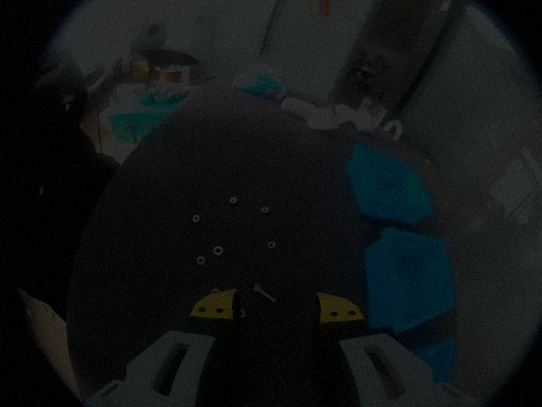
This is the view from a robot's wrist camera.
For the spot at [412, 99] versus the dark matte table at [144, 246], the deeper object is the spot at [412, 99].
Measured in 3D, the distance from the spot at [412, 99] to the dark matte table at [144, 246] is 85.1cm.
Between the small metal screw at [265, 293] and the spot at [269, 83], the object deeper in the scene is the spot at [269, 83].
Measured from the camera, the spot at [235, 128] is 28.9cm away.
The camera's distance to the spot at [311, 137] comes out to 33.4cm.
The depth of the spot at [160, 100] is 94.0cm.
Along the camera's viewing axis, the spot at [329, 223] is 23.0cm out.
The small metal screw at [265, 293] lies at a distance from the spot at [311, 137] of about 29.3cm.
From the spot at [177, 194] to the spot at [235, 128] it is 16.4cm.
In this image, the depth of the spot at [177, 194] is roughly 19.3cm.
